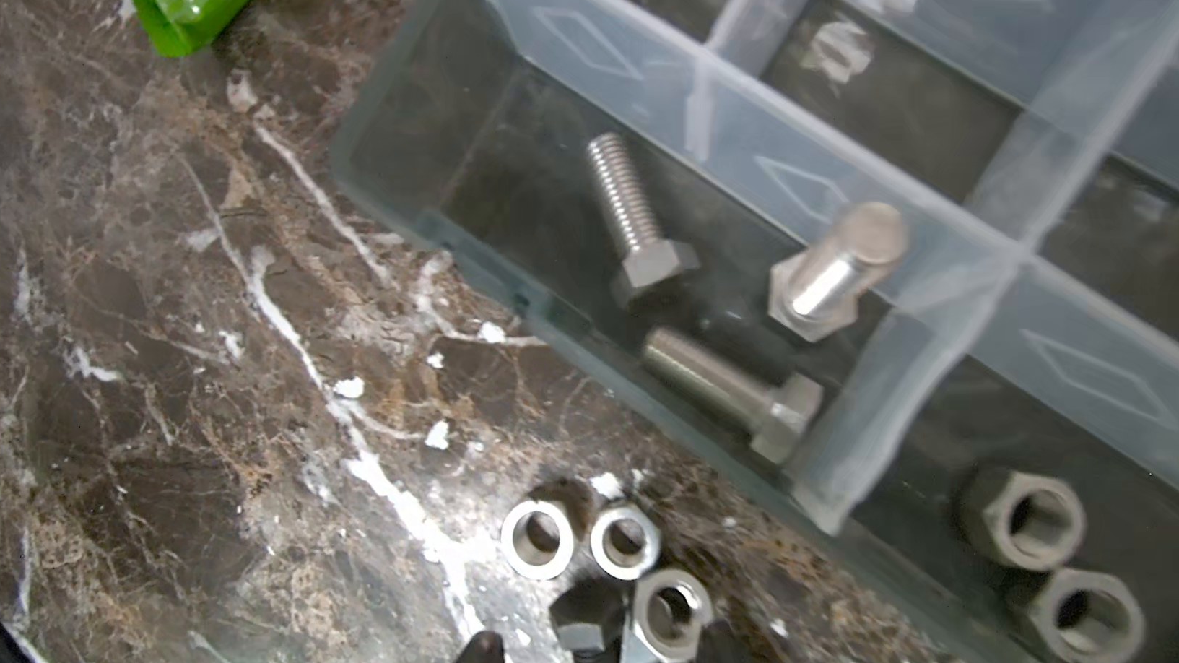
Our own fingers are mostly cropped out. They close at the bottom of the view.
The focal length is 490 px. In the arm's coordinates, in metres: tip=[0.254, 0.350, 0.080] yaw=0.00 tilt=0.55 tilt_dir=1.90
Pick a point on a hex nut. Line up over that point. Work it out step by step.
Hex nut: pixel (624, 536)
Spot straight below the gripper: (632, 559)
Error right in the picture ≈ -0.004 m
Error up in the picture ≈ 0.004 m
Picture right, in the arm's axes = (cos(yaw), sin(yaw)) = (cos(0.00), sin(0.00)) = (1.000, 0.000)
Picture up, in the arm's axes = (-sin(yaw), cos(yaw)) = (0.000, 1.000)
Move = error right · picture right + error up · picture up = -0.004 · (1.000, 0.000) + 0.004 · (0.000, 1.000) = (-0.004, 0.004) m
Goal = tip + move = (0.254, 0.350) + (-0.004, 0.004) = (0.250, 0.354) m
Distance to move = √((-0.004)² + 0.004²) = 0.006 m
Lined up before the move (within 0.02 m)? 0.006 < 0.02, so yes
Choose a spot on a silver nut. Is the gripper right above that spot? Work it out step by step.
Silver nut: pixel (1023, 518)
Spot straight below the gripper: (632, 559)
Error right in the picture ≈ 0.111 m
Error up in the picture ≈ 0.014 m
Picture right, in the arm's axes = (cos(yaw), sin(yaw)) = (cos(0.00), sin(0.00)) = (1.000, 0.000)
Picture up, in the arm's axes = (-sin(yaw), cos(yaw)) = (0.000, 1.000)
Move = error right · picture right + error up · picture up = 0.111 · (1.000, 0.000) + 0.014 · (0.000, 1.000) = (0.111, 0.014) m
Goal = tip + move = (0.254, 0.350) + (0.111, 0.014) = (0.365, 0.364) m
Distance to move = √(0.111² + 0.014²) = 0.112 m
Lined up (within 0.02 m)? 0.112 ≥ 0.02, so no
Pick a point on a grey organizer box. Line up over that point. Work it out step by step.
Grey organizer box: pixel (1047, 97)
Spot straight below the gripper: (632, 559)
Error right in the picture ≈ 0.114 m
Error up in the picture ≈ 0.122 m
Picture right, in the arm's axes = (cos(yaw), sin(yaw)) = (cos(0.00), sin(0.00)) = (1.000, 0.000)
Picture up, in the arm's axes = (-sin(yaw), cos(yaw)) = (0.000, 1.000)
Move = error right · picture right + error up · picture up = 0.114 · (1.000, 0.000) + 0.122 · (0.000, 1.000) = (0.114, 0.122) m
Goal = tip + move = (0.254, 0.350) + (0.114, 0.122) = (0.368, 0.472) m
Distance to move = √(0.114² + 0.122²) = 0.167 m
Lined up before the move (within 0.02 m)? 0.167 ≥ 0.02, so no
